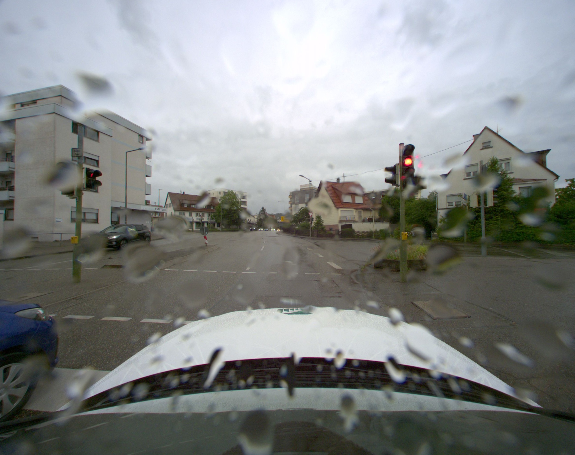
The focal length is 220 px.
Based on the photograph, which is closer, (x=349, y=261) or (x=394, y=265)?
(x=394, y=265)

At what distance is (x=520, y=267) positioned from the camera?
21.5ft

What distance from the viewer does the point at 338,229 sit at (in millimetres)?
28656

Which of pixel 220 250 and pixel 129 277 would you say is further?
pixel 220 250

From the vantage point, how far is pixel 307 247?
1526cm

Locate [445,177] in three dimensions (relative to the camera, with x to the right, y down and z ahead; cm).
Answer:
(1652, -518, 2310)

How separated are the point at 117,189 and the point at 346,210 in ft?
103

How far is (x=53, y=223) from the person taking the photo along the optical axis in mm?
19946

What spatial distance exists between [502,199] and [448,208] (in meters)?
4.98

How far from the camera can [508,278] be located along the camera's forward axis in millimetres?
5318

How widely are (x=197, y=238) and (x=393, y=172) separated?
41.7ft

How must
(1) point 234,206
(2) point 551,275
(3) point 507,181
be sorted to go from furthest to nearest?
(1) point 234,206 > (3) point 507,181 > (2) point 551,275

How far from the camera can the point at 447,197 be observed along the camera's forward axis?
75.8 feet

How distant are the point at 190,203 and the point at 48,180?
54.7m

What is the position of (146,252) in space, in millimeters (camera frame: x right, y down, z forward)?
(-8467, 1494, 12533)

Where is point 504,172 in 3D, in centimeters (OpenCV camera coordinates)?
(1841, -453, 1861)

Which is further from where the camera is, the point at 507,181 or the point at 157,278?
the point at 507,181

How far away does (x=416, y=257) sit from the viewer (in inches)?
270

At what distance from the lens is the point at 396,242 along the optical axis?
27.1ft

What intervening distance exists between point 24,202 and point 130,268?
80.6 feet

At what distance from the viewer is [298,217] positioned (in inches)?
1661

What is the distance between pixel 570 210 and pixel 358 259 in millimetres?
18521

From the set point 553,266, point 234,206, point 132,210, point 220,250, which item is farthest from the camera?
point 234,206
